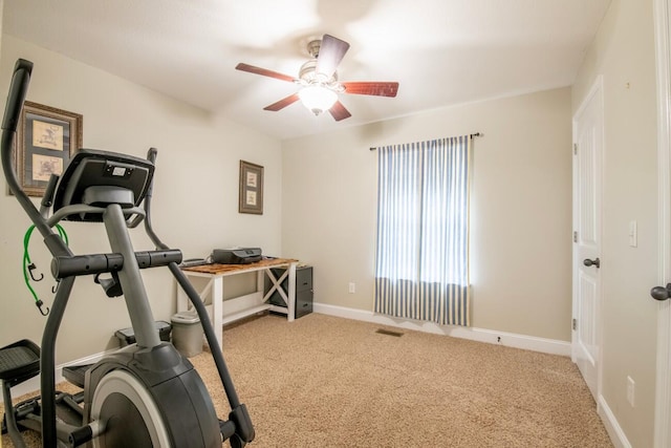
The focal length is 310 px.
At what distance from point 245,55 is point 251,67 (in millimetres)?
484

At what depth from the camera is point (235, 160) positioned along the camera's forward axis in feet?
12.3

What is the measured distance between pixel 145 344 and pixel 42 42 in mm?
2381

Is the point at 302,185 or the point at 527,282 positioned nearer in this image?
the point at 527,282

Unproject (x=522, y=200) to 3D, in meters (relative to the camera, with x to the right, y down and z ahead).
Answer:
(1.77, -0.22, 2.92)

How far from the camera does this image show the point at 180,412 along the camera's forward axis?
1062 millimetres

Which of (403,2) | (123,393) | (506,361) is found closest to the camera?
(123,393)

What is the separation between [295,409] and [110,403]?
1.05m

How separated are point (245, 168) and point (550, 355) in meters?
3.74

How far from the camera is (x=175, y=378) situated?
1121 millimetres

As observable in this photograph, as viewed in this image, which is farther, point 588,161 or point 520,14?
point 588,161

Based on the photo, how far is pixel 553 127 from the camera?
2797 millimetres

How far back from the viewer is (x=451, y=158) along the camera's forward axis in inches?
127

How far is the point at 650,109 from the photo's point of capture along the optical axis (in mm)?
1321

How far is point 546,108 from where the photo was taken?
282cm

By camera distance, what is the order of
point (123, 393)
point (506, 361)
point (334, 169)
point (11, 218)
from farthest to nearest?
1. point (334, 169)
2. point (506, 361)
3. point (11, 218)
4. point (123, 393)

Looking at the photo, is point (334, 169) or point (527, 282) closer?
point (527, 282)

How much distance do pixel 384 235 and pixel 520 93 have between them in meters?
1.94

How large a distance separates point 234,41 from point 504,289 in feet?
10.3

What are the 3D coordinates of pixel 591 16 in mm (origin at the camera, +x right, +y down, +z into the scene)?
(1544, -1250, 1854)

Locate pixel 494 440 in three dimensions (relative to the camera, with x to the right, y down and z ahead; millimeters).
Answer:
(859, 1168, 1665)

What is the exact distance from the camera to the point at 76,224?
2.37 m

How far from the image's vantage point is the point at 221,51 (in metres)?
2.27
